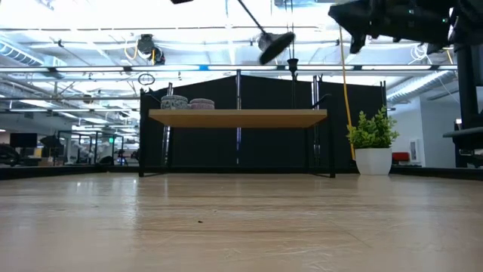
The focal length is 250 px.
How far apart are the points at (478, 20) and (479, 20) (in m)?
0.002
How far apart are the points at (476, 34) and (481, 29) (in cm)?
1.4
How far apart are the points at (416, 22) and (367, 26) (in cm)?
8.4
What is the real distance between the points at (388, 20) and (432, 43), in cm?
10.4
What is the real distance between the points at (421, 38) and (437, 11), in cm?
4.6
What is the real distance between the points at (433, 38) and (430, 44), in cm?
2.1
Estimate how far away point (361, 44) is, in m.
0.520
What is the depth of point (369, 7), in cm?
44.1
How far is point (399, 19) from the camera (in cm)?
44.3
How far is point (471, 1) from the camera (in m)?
0.396
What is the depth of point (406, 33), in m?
0.457
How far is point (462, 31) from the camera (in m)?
0.420
